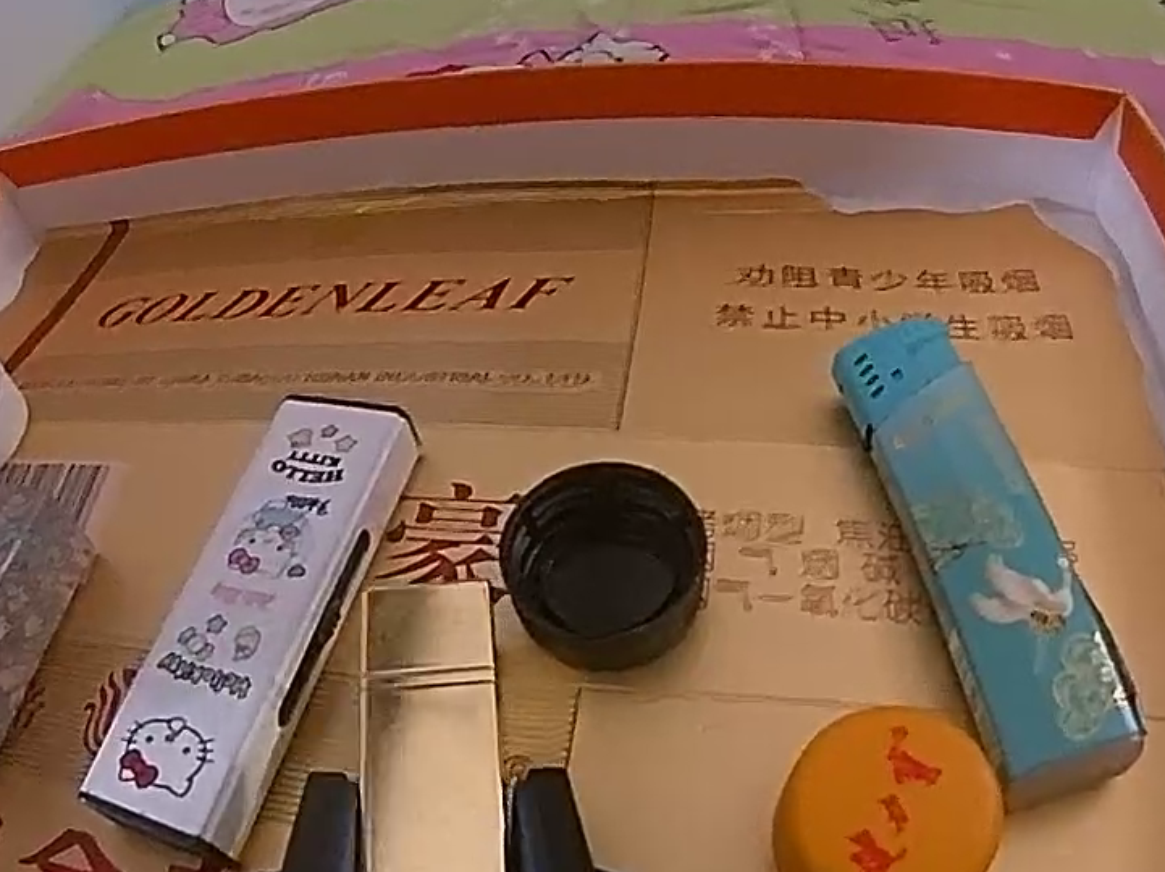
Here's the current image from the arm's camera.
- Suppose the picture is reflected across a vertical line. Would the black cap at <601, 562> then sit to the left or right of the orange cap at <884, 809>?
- right
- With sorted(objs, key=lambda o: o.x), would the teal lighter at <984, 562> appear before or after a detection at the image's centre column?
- after
